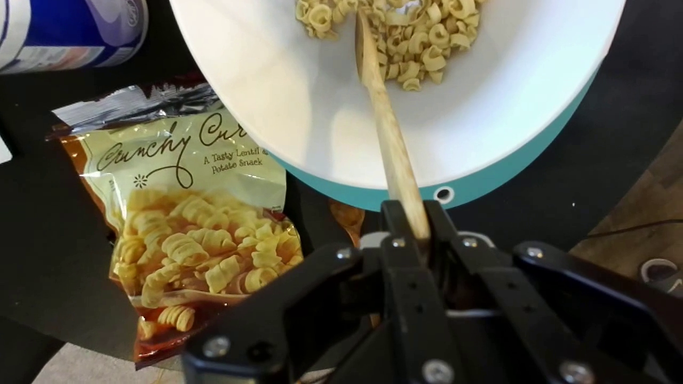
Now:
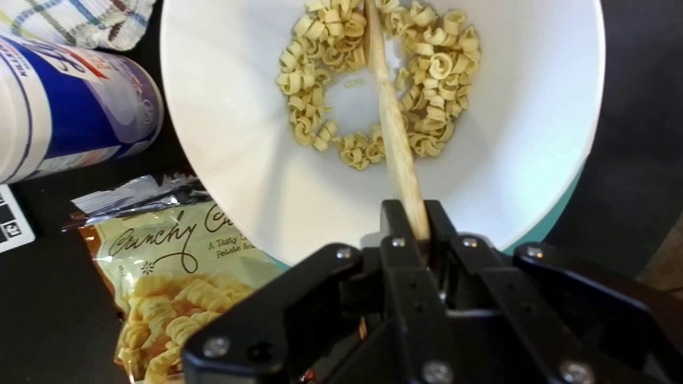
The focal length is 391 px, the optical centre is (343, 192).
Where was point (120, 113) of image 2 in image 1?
[104, 7]
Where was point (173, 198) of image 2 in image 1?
[162, 112]
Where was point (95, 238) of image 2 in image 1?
[79, 154]
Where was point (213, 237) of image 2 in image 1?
[208, 151]
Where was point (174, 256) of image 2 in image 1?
[168, 170]
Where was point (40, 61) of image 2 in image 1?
out of view
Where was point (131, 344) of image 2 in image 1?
[127, 259]
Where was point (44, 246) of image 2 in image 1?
[23, 168]
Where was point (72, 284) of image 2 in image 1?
[57, 206]
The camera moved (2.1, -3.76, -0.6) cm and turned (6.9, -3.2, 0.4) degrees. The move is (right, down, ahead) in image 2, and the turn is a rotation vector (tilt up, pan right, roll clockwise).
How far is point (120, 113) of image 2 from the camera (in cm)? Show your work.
In image 1: (104, 7)
Lens distortion: small
Without the rotation = (104, 7) rotated by (-6.9, 3.2, -0.4) degrees = (142, 68)
Disparity in y = 68 - 113 = -45 px
Pixels from centre = 68 - 192 = -124 px
Depth = (focal length * move down - pixels from centre * move ahead) / disparity = (391 * (-3.76) - (-124) * (-0.6)) / (-45) = (-1470.16 - 74.4) / (-45) = -1544.56 / (-45) = 34.3 cm
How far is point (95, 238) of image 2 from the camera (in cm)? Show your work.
In image 1: (79, 154)
Lens distortion: small
Without the rotation = (79, 154) rotated by (-6.9, 3.2, -0.4) degrees = (111, 203)
Disparity in y = 203 - 238 = -35 px
Pixels from centre = 203 - 192 = 11 px
Depth = (focal length * move down - pixels from centre * move ahead) / disparity = (391 * (-3.76) - 11 * (-0.6)) / (-35) = (-1470.16 - (-6.6)) / (-35) = -1463.56 / (-35) = 41.8 cm
